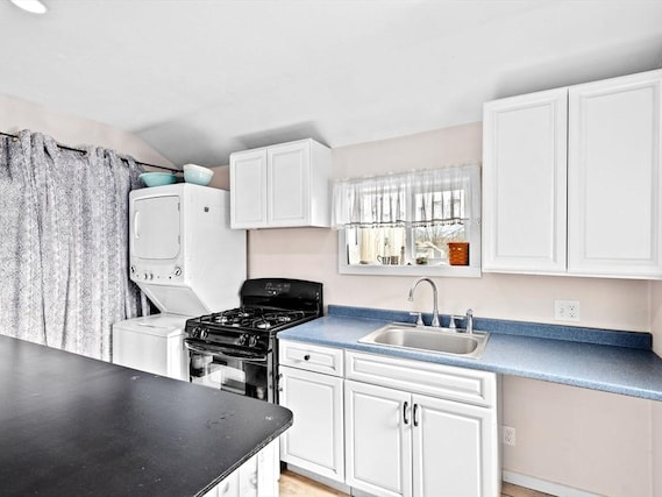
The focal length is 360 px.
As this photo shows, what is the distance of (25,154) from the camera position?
2438mm

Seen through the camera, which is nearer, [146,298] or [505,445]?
[505,445]

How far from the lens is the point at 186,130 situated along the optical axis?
303 cm

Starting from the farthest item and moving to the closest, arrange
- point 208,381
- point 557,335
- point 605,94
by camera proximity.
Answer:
point 208,381 → point 557,335 → point 605,94

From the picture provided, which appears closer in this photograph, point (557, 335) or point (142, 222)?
point (557, 335)

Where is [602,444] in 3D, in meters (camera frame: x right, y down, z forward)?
(1.46, 1.05, 1.94)

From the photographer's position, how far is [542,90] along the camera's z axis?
6.40ft

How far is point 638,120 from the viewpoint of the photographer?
1581 millimetres

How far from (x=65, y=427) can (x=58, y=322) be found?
220cm

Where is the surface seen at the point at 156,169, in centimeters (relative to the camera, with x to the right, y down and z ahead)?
(-162, -74, 341)

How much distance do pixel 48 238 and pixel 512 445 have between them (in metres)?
3.30

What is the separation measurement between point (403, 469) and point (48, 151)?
119 inches

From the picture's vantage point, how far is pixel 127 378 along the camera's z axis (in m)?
1.14

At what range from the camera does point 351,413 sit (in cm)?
201

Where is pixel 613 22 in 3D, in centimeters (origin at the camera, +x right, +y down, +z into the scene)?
(124, -99, 157)

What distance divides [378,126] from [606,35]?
1277 mm

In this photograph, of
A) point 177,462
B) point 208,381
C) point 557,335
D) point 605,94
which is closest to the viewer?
point 177,462

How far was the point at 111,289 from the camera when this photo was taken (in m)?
2.91

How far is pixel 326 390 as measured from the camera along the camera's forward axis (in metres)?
2.09

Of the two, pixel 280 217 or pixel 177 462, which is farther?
pixel 280 217

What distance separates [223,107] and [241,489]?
2.45 metres

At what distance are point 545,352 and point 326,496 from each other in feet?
4.78

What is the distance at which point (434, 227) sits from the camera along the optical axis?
243 centimetres
